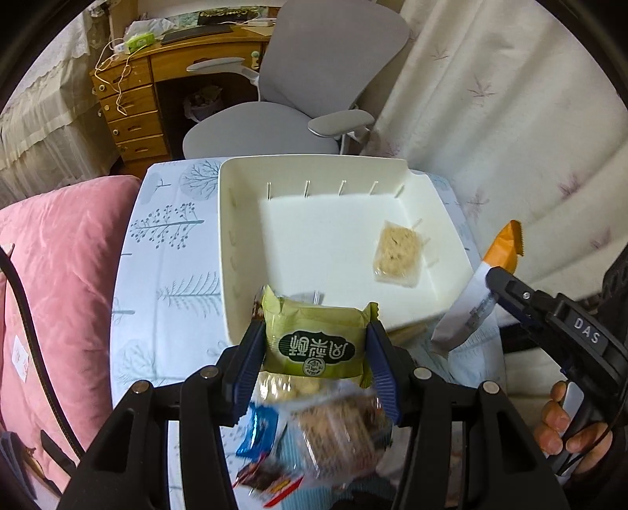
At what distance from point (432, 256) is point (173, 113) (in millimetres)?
1405

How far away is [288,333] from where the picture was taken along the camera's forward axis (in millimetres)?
106

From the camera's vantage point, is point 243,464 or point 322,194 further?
point 322,194

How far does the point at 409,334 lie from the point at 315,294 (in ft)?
0.437

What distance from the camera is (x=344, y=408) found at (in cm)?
23.8

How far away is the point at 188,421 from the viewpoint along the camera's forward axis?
5.1 cm

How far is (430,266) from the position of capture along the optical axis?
14.54 inches

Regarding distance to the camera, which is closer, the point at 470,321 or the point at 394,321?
the point at 470,321

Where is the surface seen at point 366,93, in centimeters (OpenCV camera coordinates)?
(17.0, -54.6, 61.3)

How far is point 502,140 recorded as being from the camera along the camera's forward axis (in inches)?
12.60

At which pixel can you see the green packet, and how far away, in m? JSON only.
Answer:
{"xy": [316, 341], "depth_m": 0.107}

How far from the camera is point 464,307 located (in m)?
0.170

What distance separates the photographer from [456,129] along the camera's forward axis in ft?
1.277

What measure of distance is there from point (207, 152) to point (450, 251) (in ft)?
2.333

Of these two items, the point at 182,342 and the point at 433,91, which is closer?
the point at 182,342

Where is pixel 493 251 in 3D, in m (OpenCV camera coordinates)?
(0.145, -0.012, 0.156)

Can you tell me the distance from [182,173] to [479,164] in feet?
1.966

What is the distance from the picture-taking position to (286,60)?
0.608m
